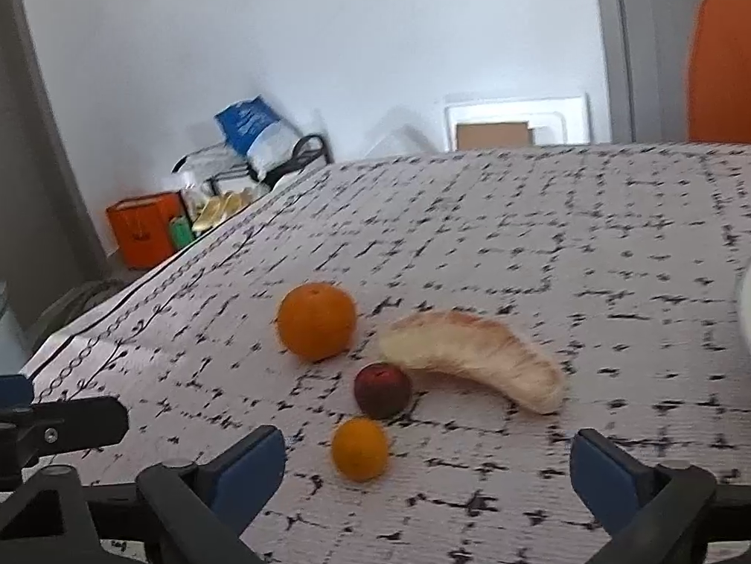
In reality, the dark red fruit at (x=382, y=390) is 25 mm wide.
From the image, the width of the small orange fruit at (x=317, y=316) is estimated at 42 mm.
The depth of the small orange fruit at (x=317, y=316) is 275 mm.
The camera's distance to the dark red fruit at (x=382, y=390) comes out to 235 mm.
